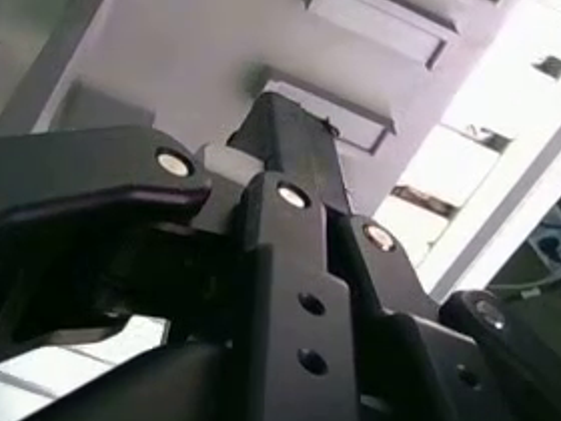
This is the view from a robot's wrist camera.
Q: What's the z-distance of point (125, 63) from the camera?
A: Close to 12.4 in.
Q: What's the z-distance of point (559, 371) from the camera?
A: Close to 4.7 in.
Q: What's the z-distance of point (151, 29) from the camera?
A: Close to 12.1 in.
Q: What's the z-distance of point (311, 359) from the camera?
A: Close to 3.5 in.
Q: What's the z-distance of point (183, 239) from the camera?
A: Close to 4.5 in.
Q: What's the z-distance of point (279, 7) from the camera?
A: Close to 12.0 in.
